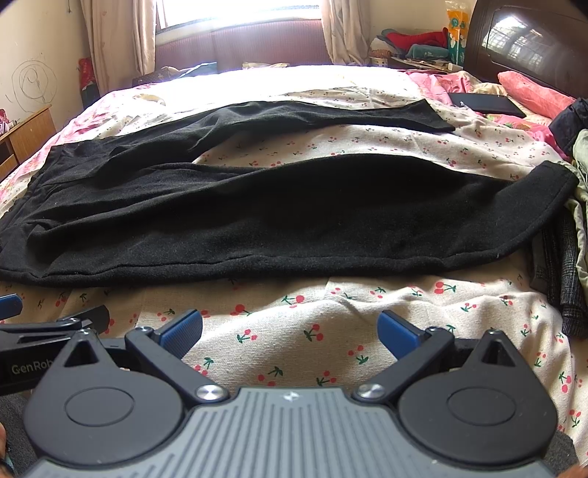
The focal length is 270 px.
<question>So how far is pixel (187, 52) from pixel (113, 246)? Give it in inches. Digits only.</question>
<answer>85.6</answer>
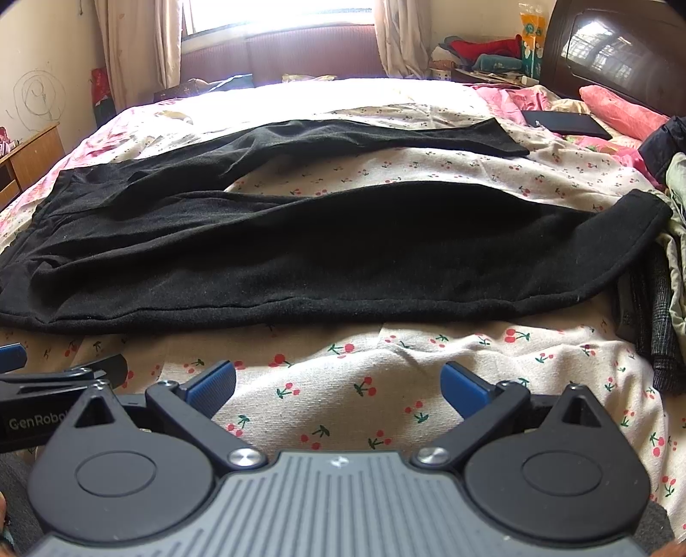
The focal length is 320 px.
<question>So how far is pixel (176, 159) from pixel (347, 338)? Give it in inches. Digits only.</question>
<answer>16.7</answer>
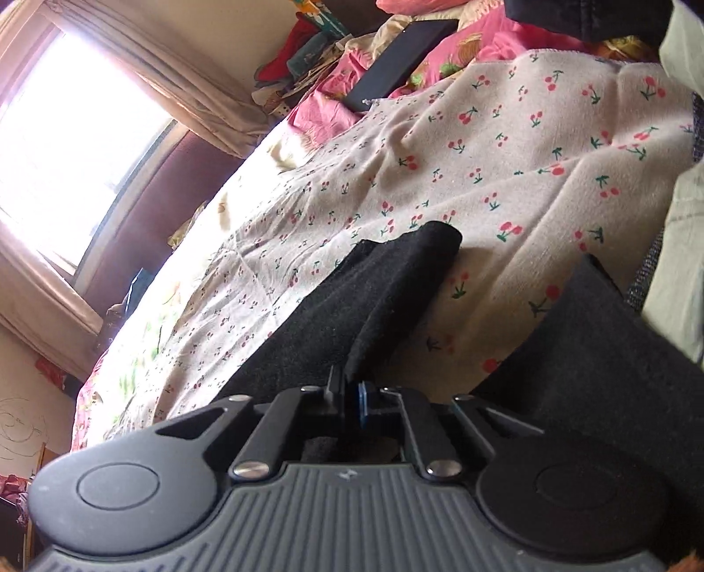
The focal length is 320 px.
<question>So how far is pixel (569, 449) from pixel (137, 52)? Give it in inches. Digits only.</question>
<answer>88.1</answer>
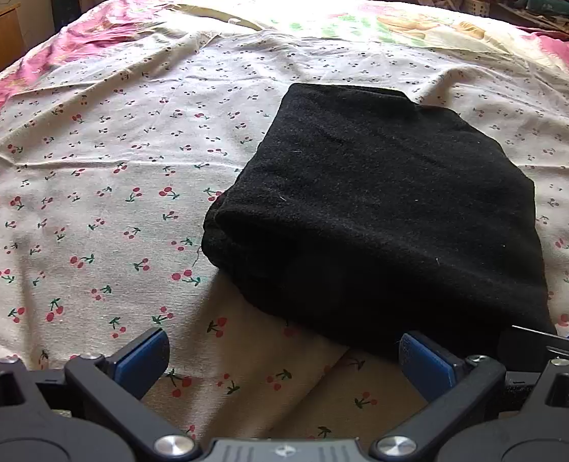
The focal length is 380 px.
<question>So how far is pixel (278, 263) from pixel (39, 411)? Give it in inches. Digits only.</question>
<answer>5.6</answer>
